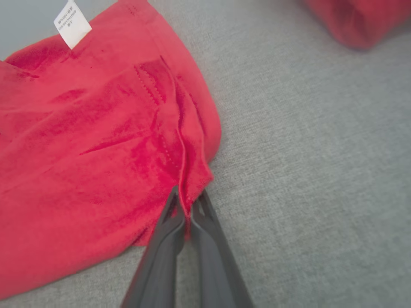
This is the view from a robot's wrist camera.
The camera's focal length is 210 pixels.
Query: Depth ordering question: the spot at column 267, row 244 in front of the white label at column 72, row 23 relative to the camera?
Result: Yes.
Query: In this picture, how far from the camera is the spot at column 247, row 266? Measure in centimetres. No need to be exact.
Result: 8 centimetres.
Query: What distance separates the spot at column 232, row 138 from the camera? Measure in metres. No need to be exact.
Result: 0.11 metres.
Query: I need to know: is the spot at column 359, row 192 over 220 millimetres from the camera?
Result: No.
